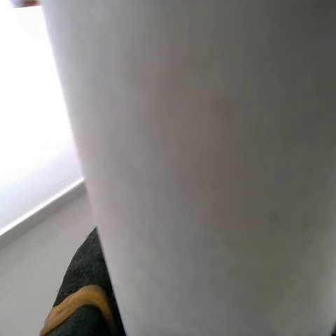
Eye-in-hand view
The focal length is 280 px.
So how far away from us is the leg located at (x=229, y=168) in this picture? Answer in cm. Roughly 4.9 cm
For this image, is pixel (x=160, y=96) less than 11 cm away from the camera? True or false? True
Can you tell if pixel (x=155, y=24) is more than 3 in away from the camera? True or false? False
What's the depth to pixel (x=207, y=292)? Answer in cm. Roughly 6.1 cm
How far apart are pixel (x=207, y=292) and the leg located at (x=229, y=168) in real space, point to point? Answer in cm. Roughly 2.9 cm
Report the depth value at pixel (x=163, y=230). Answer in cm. Roughly 5.8 cm
